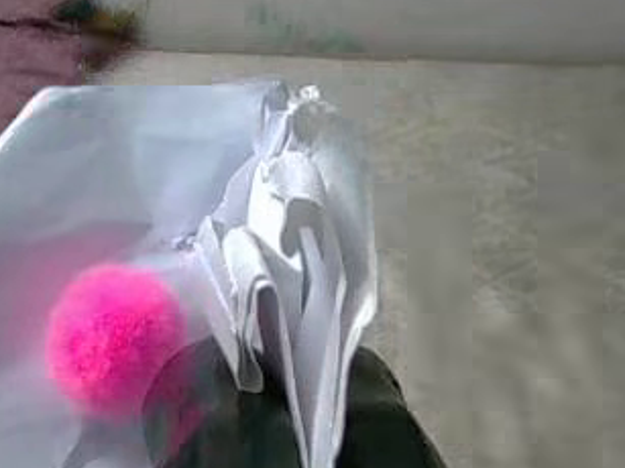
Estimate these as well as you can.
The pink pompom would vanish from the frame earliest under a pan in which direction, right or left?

right

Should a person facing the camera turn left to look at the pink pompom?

no

